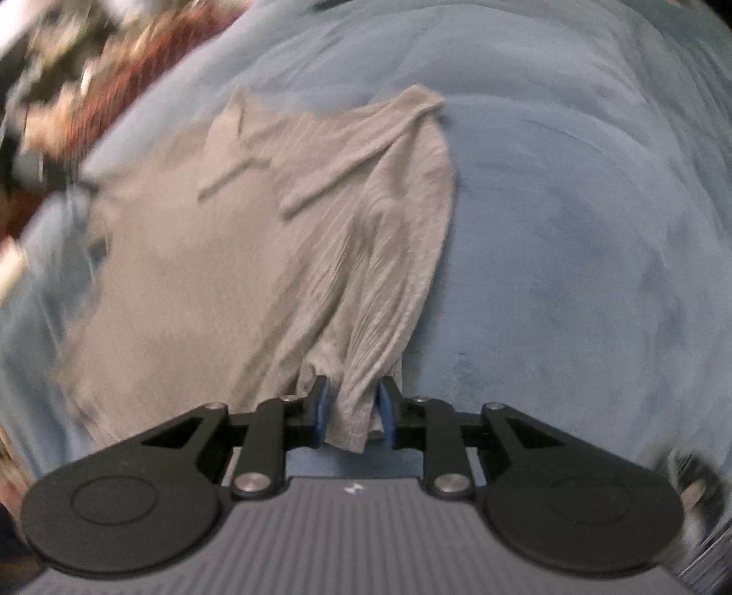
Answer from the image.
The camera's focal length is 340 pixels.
Distance of the surface at [324, 122] relative to the surface at [80, 421]? Use millimetres. Roughly is fine.
They're about 448 mm apart.
Am I right that the surface at [432, 22] is closer to the camera than the surface at [327, 258], or not? Return a boolean.
false
Is it the surface at [80, 421] or the surface at [440, 370] that's farther from the camera?
The surface at [80, 421] lies farther out.
